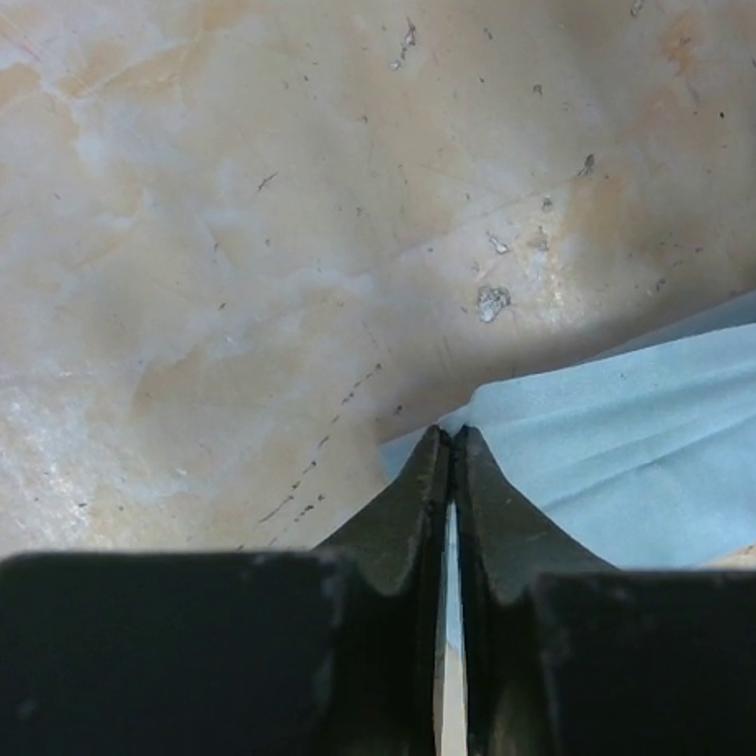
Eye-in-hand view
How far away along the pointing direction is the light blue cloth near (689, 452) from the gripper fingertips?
about 1.7 cm

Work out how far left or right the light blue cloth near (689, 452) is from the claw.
right: 6.7 cm

